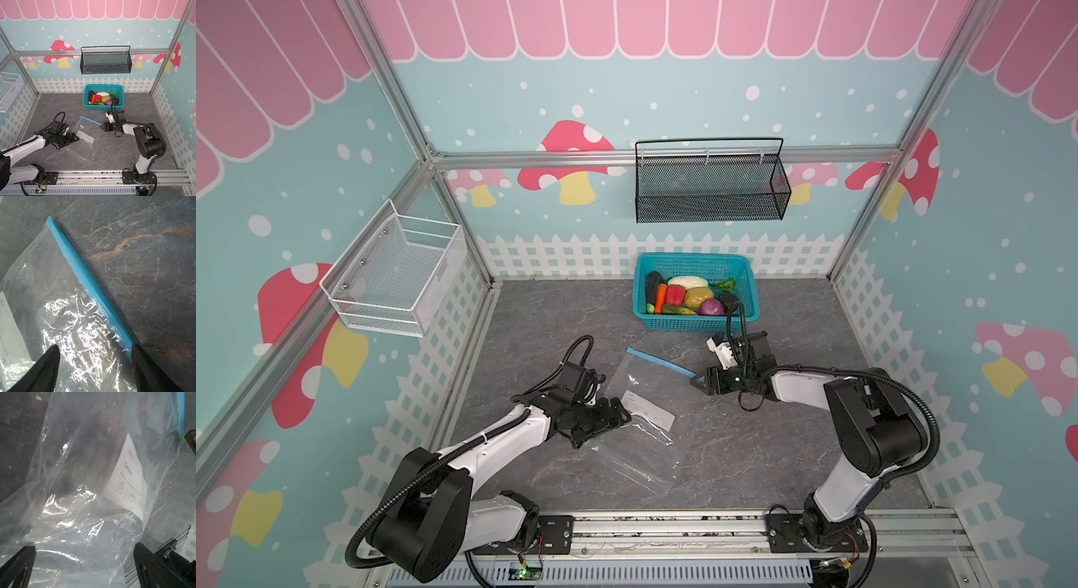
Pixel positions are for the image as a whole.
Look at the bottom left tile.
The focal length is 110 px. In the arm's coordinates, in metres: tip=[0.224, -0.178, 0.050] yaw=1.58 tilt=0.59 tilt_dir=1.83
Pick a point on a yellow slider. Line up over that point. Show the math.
Yellow slider: at (183, 438)
Spot straight below the gripper: (63, 523)
Error right in the picture: about 0.282 m
Error up in the picture: about 0.094 m
Picture right, in the arm's axes = (cos(yaw), sin(yaw)) = (cos(1.58), sin(1.58)) = (-0.009, 1.000)
Picture up, in the arm's axes = (-sin(yaw), cos(yaw)) = (-1.000, -0.009)
Move = error right * picture right + error up * picture up = 0.282 * (-0.009, 1.000) + 0.094 * (-1.000, -0.009) = (-0.097, 0.281) m
New position = tip + move = (0.224, -0.178) + (-0.097, 0.281) = (0.127, 0.103) m
Distance to move = sqrt((-0.097)^2 + 0.281^2) = 0.297 m
Lined up before the move (within 0.02 m)? 0.297 >= 0.02, so no
